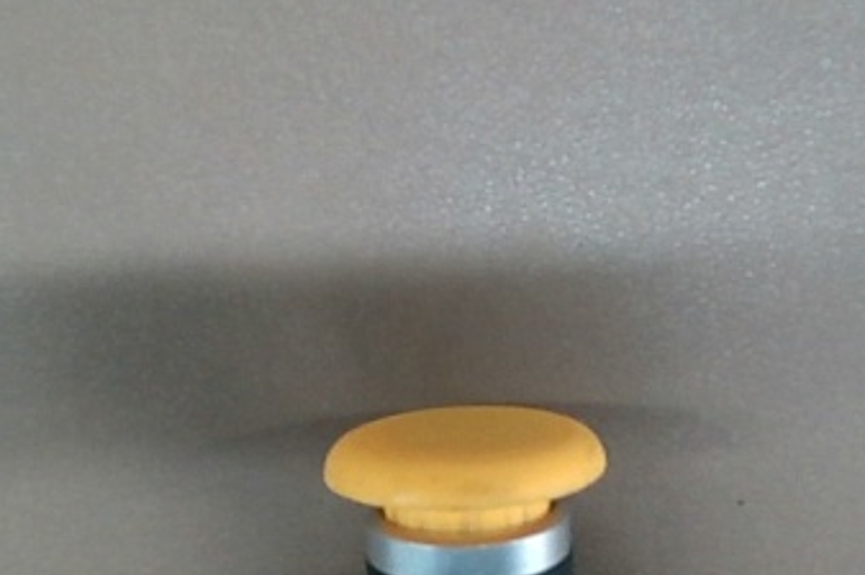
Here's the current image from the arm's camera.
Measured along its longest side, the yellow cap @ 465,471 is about 1.6 in.
